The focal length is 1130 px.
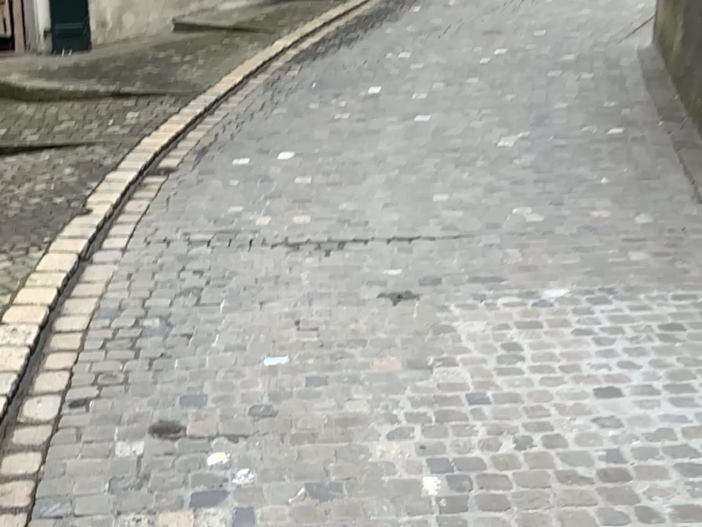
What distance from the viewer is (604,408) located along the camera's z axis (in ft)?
11.8

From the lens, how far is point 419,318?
172 inches

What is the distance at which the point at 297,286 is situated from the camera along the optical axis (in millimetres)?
4724

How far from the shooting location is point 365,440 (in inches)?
134

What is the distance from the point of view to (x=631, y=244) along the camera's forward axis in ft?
16.8

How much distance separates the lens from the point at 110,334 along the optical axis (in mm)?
4254

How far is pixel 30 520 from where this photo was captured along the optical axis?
9.83ft

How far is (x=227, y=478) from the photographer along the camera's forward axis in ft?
10.5

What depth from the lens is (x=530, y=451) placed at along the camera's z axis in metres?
3.33
